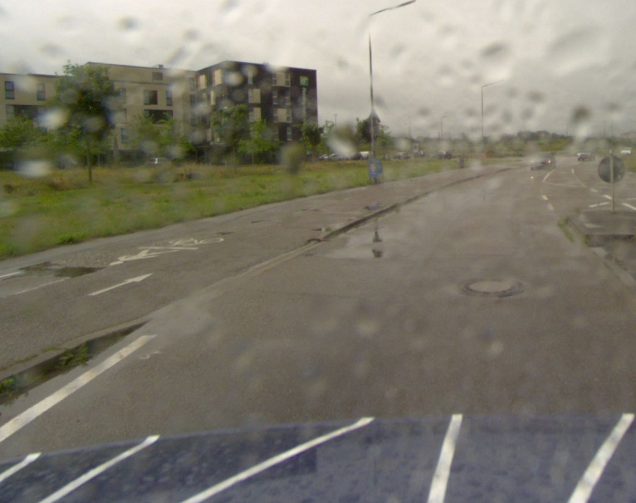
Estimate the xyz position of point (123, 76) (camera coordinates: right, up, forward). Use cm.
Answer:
(-2862, 2755, 8657)

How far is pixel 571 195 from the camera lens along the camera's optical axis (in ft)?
54.7

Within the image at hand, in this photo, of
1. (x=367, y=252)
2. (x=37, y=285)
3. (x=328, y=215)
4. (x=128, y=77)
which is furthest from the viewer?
(x=128, y=77)

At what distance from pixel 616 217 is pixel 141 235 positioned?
395 inches

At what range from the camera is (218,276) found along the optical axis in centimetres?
782

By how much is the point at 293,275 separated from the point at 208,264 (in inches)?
64.4

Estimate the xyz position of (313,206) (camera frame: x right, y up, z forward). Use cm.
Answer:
(4, 134, 1585)

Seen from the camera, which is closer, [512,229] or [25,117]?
[512,229]

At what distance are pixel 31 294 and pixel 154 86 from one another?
85842 millimetres

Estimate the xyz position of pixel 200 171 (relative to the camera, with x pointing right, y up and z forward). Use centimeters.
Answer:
(-861, 652, 4373)

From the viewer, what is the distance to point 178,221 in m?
13.0

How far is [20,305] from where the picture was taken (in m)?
6.90

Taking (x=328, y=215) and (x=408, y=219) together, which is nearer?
(x=408, y=219)

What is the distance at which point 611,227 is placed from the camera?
8716mm

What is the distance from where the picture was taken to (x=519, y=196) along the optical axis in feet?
55.5

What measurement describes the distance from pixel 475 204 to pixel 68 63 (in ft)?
77.8

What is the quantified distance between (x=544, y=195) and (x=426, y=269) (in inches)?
463

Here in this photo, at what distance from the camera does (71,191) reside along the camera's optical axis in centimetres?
2837

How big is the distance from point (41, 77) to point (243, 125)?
52546 millimetres

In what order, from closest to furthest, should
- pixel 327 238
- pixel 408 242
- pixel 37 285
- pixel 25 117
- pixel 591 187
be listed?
1. pixel 37 285
2. pixel 408 242
3. pixel 327 238
4. pixel 591 187
5. pixel 25 117

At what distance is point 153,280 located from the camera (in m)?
7.60

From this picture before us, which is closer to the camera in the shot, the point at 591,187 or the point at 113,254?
the point at 113,254

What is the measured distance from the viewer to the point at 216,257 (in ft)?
29.3
